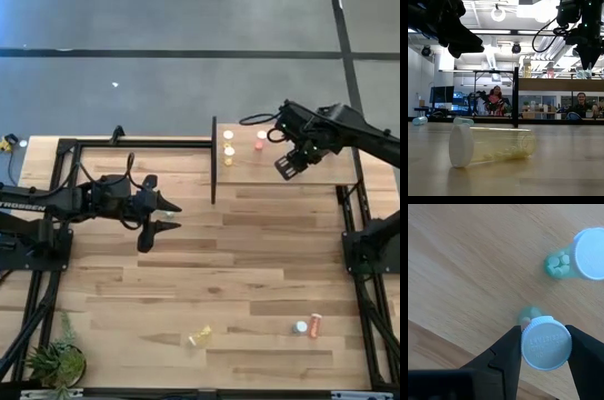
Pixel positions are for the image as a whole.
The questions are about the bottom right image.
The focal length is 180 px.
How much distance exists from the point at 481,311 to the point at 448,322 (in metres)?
0.026

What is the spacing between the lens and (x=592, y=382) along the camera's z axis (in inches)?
2.62

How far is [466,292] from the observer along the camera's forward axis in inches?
5.55

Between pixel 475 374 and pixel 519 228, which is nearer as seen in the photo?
pixel 475 374

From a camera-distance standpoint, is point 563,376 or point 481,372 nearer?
point 481,372

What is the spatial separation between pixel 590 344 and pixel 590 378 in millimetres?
14

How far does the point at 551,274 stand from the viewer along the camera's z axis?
0.139 meters

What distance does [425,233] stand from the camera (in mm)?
135

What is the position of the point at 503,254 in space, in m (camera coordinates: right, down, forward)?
(-0.001, -0.037, 0.140)

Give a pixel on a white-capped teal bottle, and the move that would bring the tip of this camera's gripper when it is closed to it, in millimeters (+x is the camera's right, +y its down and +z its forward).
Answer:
(546, 343), offset (-5, 2, -22)

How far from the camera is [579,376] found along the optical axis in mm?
79

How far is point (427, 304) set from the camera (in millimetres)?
140

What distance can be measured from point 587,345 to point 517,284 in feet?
0.269

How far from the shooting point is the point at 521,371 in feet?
0.499

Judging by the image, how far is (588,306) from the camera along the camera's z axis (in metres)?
0.149

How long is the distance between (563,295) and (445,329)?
0.100 meters

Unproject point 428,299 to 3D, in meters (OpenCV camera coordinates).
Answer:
(-0.057, -0.001, 0.140)

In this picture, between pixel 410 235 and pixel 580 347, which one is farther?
pixel 410 235
